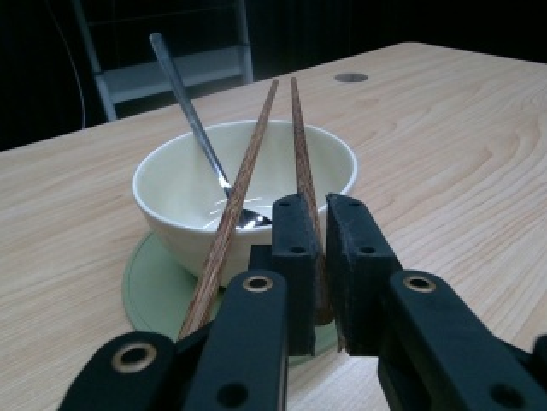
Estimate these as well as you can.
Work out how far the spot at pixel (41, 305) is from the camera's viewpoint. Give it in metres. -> 0.222 metres
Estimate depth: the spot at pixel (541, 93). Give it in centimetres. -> 46.2 centimetres
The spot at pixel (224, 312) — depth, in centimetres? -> 6.4 centimetres
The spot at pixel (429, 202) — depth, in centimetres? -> 28.4 centimetres
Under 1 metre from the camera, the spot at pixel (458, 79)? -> yes
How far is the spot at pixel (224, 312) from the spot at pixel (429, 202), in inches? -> 10.1 inches
